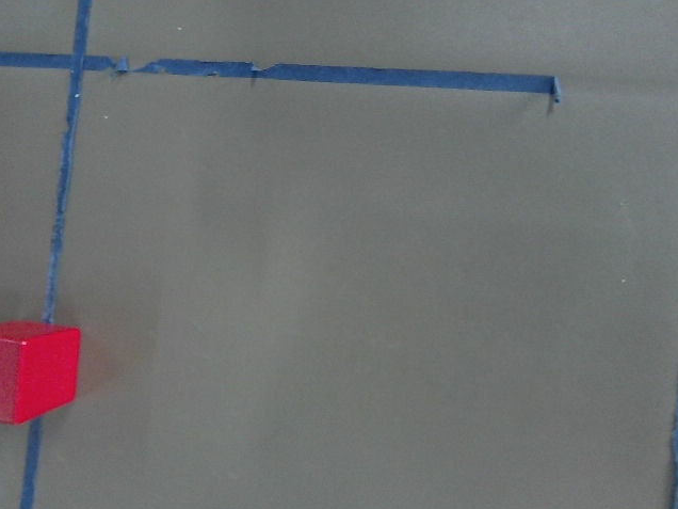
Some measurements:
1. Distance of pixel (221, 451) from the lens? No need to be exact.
About 0.32 m.
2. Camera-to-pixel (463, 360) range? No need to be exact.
About 0.29 m.
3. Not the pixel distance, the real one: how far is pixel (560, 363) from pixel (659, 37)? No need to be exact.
About 0.19 m.
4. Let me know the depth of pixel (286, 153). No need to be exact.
About 0.31 m.
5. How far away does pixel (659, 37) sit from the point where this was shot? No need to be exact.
About 0.27 m.
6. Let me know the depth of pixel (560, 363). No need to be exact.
About 0.28 m.
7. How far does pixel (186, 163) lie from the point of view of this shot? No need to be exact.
About 0.32 m.
